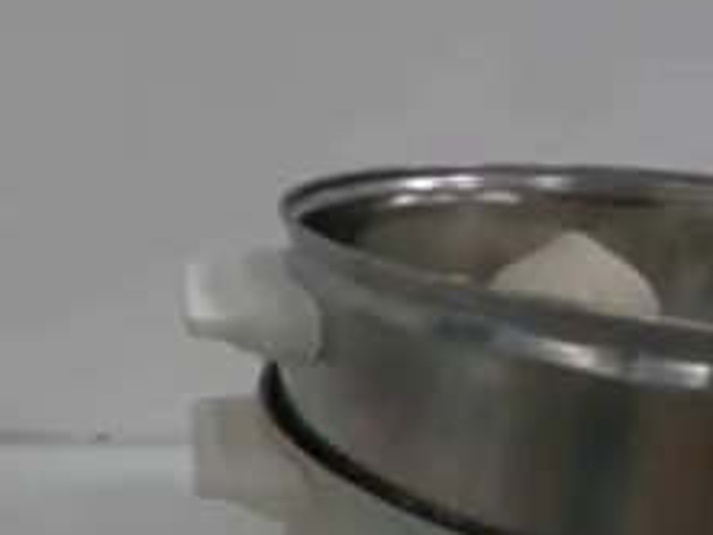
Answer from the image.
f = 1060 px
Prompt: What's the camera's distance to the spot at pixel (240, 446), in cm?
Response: About 40.1cm.

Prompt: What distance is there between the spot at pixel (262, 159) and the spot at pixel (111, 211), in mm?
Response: About 103mm.

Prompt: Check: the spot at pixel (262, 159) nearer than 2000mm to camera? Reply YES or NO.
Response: YES.

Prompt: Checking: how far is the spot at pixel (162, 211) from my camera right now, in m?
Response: About 0.684m.

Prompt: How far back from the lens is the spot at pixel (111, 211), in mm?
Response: About 676mm.

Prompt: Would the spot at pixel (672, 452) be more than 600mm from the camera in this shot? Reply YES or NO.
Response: NO.

